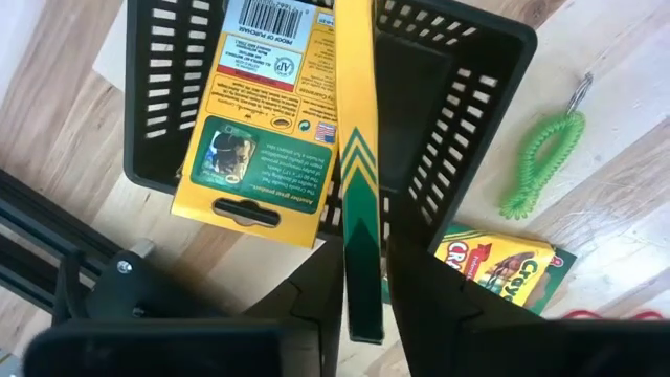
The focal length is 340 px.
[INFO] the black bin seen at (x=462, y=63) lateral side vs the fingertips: right
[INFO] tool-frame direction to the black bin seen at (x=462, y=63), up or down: up
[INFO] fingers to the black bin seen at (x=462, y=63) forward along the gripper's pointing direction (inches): 3
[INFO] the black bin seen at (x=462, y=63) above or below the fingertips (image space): above
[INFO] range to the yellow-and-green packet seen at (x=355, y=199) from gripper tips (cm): 3
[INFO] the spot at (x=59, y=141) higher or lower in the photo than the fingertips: higher
